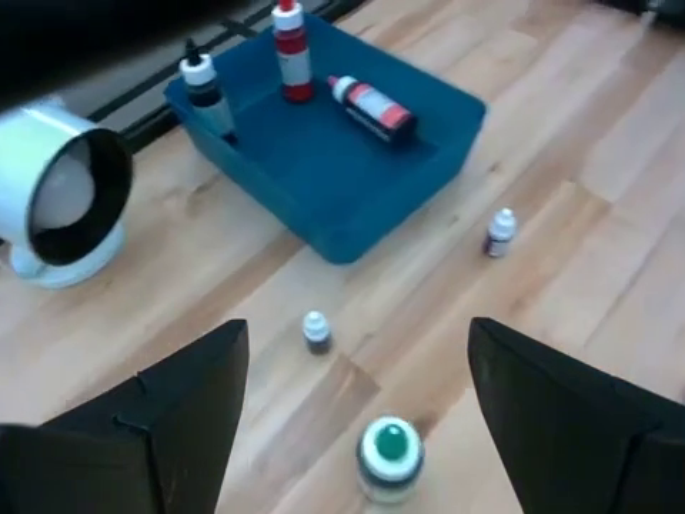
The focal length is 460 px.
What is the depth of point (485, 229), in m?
0.403
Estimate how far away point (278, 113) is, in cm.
51.1
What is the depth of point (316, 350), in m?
0.345
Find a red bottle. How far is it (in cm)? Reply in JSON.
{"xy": [293, 50], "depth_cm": 46.6}
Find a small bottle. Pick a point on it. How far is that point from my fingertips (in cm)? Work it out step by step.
Where the fingertips would meet: pixel (362, 343), depth ≈ 11.0 cm
Small bottle: pixel (376, 112), depth ≈ 45.2 cm
Forward = object depth - fingertip depth = 45.2 - 11.0 = 34.2 cm
Right of the fingertips ≈ 4.5 cm
Down from the fingertips ≈ -16.6 cm
Distance = √(forward² + right² + down²) = √(34.2² + 4.5² + (-16.6)²) = 38.3 cm
